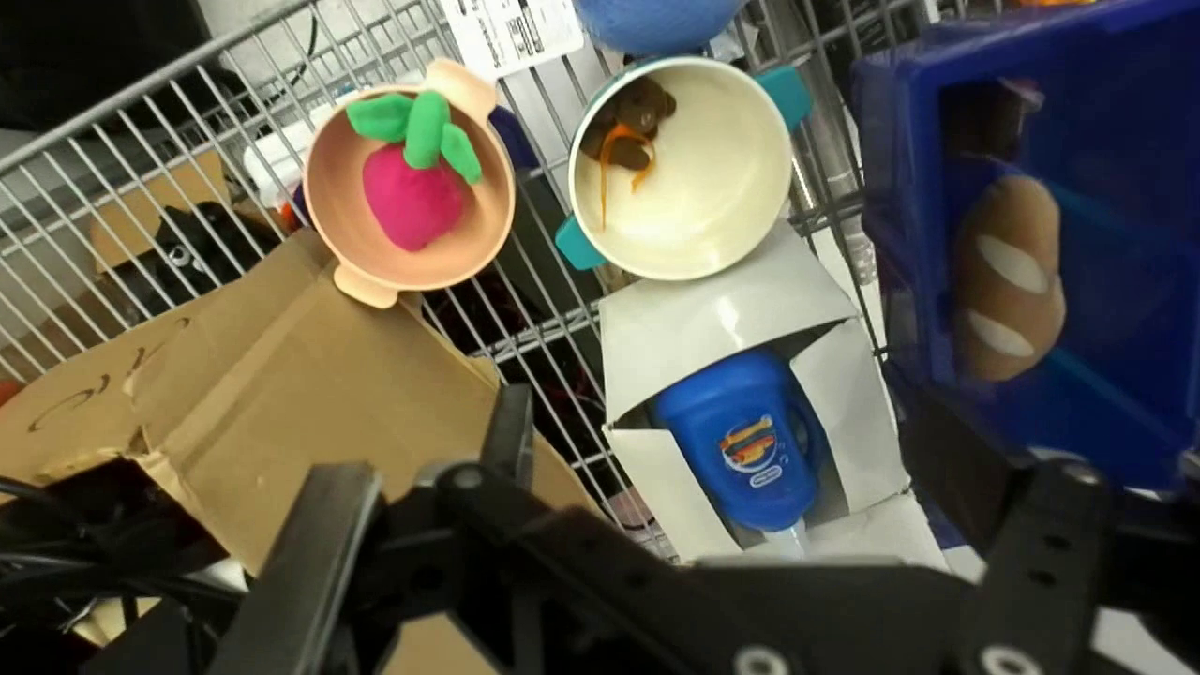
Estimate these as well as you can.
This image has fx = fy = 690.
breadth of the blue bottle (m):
0.07
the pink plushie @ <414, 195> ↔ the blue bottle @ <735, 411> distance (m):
0.21
